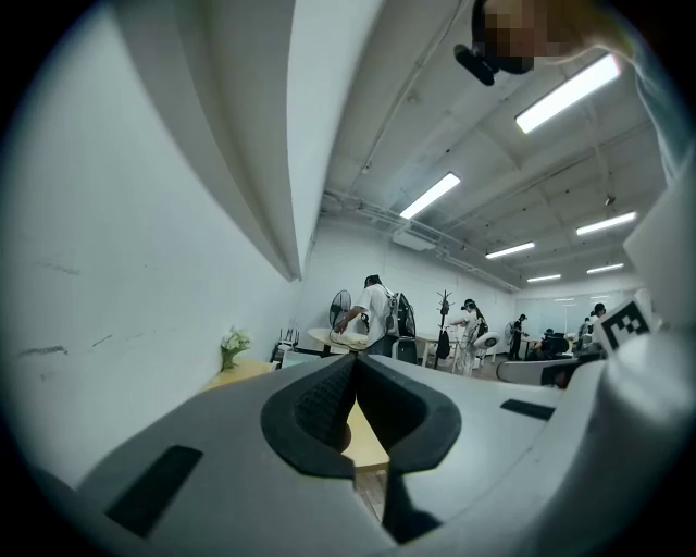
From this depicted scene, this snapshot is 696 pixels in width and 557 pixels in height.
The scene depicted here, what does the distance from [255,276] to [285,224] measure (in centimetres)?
33.4

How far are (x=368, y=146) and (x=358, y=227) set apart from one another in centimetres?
199.8

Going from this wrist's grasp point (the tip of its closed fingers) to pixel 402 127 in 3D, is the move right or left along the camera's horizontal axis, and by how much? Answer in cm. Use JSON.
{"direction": "right", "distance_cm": 61.7}

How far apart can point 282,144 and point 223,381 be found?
816mm

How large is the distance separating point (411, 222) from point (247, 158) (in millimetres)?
3209

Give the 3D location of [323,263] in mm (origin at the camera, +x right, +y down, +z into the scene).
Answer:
(-541, -269, 3366)

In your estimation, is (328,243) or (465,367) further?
(328,243)

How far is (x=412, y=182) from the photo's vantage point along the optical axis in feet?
7.542

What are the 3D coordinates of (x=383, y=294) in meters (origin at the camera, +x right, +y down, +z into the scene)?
(0.322, 0.168, 1.550)

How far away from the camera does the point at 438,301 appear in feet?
12.941

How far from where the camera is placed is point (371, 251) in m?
3.675

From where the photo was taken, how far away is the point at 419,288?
3857 mm

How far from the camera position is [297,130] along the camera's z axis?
341 mm

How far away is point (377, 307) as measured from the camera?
1517 mm

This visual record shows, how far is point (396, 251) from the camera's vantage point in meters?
3.837

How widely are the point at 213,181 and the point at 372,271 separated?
3.419m

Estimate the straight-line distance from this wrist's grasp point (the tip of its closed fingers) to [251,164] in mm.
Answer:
564

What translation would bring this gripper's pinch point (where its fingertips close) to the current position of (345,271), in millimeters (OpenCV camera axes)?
(-100, -167, 3345)

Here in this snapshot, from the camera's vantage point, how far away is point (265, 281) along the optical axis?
108.3 centimetres

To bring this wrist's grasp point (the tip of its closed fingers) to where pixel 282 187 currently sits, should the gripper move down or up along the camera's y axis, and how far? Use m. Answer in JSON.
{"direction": "up", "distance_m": 0.354}

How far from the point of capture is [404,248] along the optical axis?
153.69 inches

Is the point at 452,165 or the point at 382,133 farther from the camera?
the point at 452,165

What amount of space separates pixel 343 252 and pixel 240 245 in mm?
2976

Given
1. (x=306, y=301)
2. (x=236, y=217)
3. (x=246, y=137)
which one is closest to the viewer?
(x=246, y=137)

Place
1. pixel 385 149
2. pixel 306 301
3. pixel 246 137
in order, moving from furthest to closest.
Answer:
pixel 306 301
pixel 385 149
pixel 246 137

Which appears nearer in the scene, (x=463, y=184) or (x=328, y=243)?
(x=463, y=184)

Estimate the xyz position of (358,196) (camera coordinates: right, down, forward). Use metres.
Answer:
(0.161, -1.497, 2.874)
